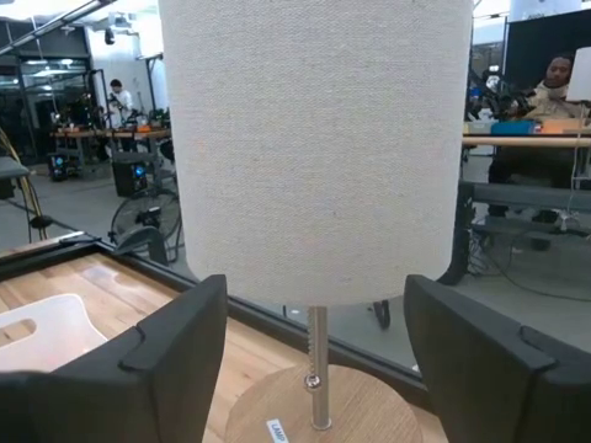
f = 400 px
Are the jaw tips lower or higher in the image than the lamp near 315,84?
The jaw tips are lower in the image.
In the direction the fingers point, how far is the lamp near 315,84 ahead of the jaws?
8.5 cm in the pointing direction.
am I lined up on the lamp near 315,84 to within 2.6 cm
no
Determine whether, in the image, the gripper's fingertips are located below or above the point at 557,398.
The gripper's fingertips appear above the point at 557,398 in the image.
